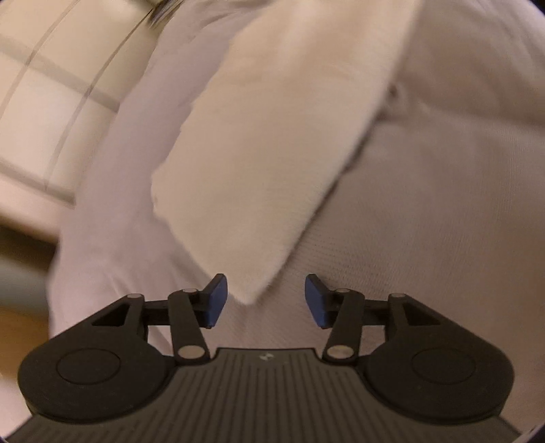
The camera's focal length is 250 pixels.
[request] What's the distance between the point at [189, 184] and the point at [129, 197], in mm? Format: JSON
[reply] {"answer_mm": 179}
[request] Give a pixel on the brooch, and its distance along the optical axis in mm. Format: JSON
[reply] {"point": null, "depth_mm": null}
[request] Where in the image can you see the cream fleecy cloth? Format: JSON
[reply] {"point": [268, 153]}
[request] Tell me the distance between the camera and the point at [429, 273]. [mm] Format: JSON
[reply] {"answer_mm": 110}
